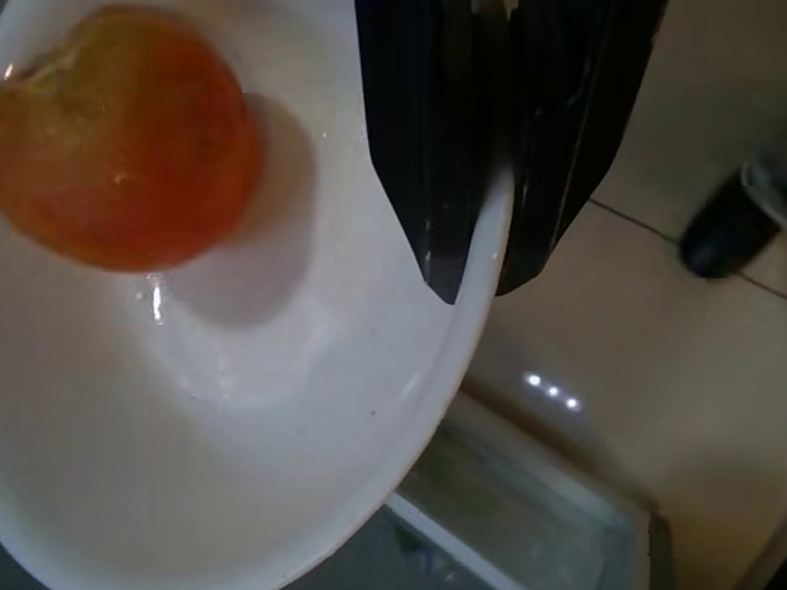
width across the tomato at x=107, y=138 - 6 cm
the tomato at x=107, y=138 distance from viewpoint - 11 cm
